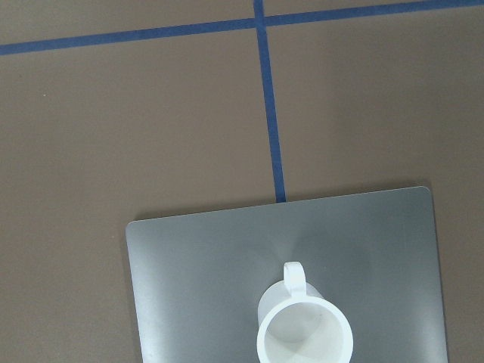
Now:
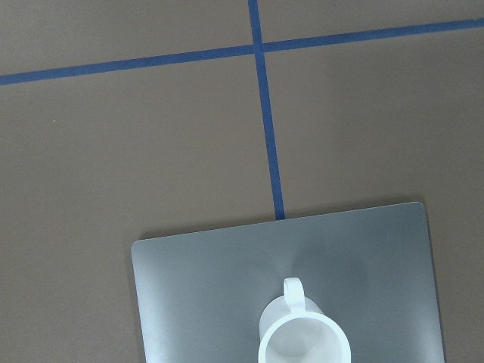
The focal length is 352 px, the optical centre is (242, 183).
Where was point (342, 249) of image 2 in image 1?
[344, 234]
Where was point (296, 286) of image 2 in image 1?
[297, 271]
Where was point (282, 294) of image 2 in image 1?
[282, 279]
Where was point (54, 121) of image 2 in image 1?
[44, 96]
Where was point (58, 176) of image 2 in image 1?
[49, 154]
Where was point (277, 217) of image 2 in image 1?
[277, 199]
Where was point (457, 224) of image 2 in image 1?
[464, 210]
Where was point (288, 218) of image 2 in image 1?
[289, 201]
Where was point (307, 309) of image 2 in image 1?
[308, 294]
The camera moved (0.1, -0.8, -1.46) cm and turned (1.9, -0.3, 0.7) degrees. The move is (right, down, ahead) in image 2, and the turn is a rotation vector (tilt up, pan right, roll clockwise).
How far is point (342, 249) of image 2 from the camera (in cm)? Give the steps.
In image 1: (344, 234)
Lens distortion: small
Corrected for the turn = (344, 234) rotated by (-1.9, 0.3, -0.7) degrees = (347, 245)
Disparity in x = 347 - 342 = 5 px, too small to triangulate
Depth ≈ 36.1 cm
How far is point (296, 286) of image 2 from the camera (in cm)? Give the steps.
In image 1: (297, 271)
Lens distortion: small
Corrected for the turn = (297, 271) rotated by (-1.9, 0.3, -0.7) degrees = (301, 283)
Disparity in x = 301 - 296 = 5 px, too small to triangulate
Depth ≈ 31.3 cm
